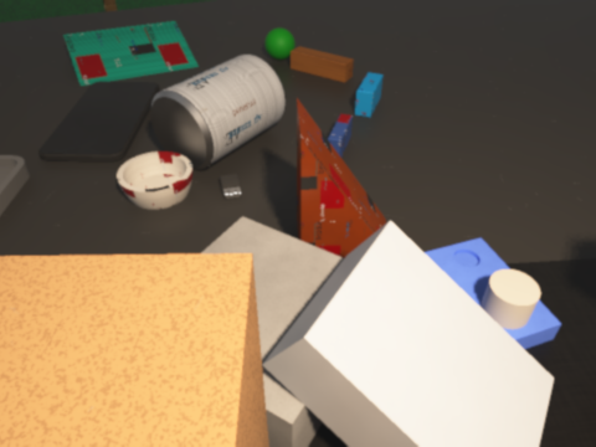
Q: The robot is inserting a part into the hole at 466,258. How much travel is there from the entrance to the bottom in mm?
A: 3
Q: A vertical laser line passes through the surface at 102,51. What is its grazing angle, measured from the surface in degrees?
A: 72
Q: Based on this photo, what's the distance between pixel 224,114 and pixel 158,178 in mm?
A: 81
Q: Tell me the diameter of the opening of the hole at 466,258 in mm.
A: 18
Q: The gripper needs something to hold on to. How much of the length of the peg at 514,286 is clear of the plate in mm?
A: 22
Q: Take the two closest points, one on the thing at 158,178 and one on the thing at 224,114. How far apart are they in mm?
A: 7
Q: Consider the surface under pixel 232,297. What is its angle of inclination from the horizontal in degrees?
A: 0
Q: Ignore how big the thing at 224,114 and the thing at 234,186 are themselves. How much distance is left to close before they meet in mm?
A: 14
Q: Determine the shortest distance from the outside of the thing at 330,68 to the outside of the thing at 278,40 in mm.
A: 10
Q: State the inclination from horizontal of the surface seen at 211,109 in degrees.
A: 49
